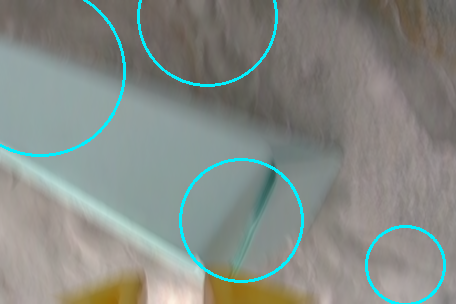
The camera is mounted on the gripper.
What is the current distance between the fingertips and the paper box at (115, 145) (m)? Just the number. 0.053
